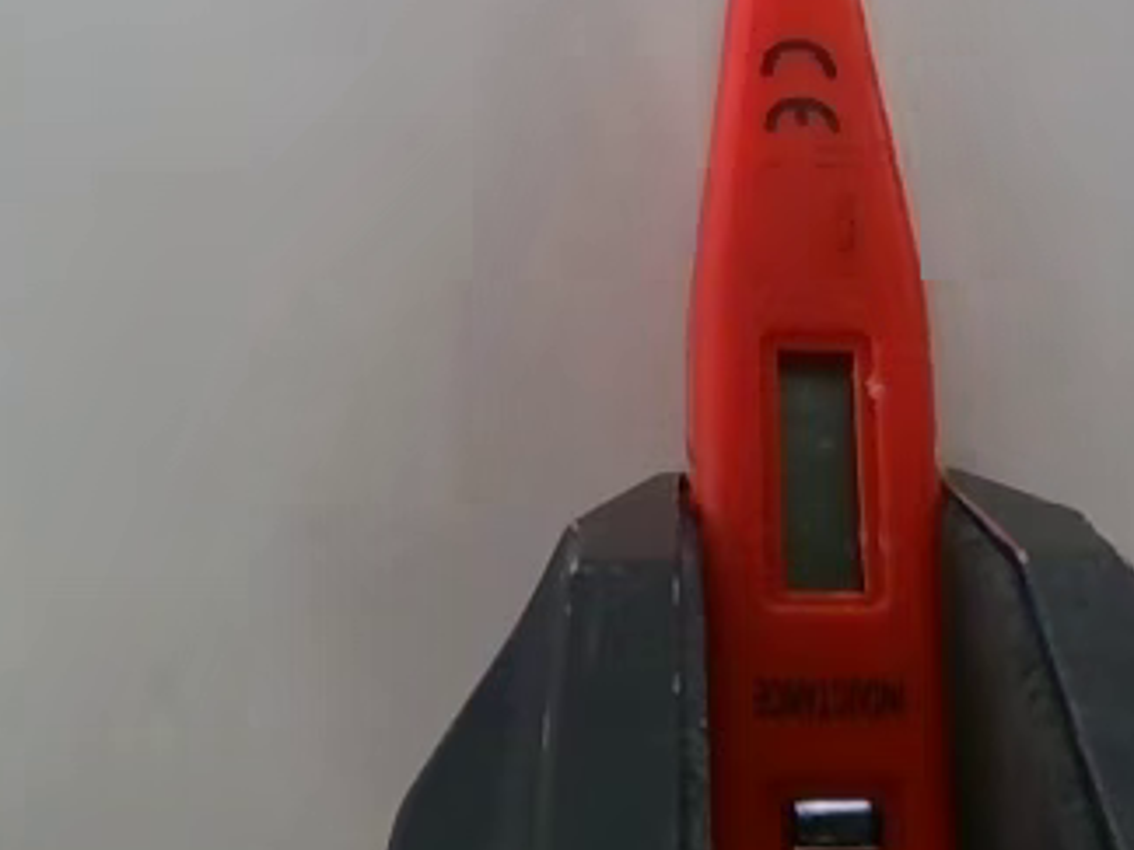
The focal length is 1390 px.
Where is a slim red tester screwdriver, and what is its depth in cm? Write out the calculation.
Location: (810, 487)
Opposite edges: (692, 419), (933, 412)
Size in the image = sqrt((933 - 692)^2 + (419 - 412)^2) = 241 px
Physical size: about 1.6 cm
Depth = focal length * physical size / size in the image = 1390 * 1.6 / 241 = 9.2 cm
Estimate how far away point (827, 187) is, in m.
0.093
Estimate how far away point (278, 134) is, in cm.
10.8
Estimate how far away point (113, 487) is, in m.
0.099
